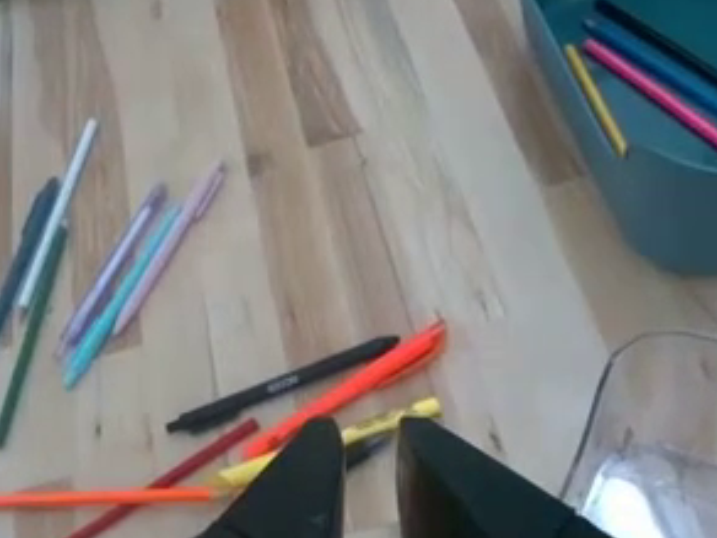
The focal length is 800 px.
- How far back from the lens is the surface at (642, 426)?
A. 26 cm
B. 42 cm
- B
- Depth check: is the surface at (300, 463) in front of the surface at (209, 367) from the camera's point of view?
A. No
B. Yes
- B
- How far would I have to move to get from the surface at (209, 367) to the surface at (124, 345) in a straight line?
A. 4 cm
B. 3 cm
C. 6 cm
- C
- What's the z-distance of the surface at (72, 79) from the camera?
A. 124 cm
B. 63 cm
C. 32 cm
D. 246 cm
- B
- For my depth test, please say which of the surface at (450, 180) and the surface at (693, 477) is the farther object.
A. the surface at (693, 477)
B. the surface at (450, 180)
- B
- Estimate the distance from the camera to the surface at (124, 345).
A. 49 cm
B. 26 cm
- A
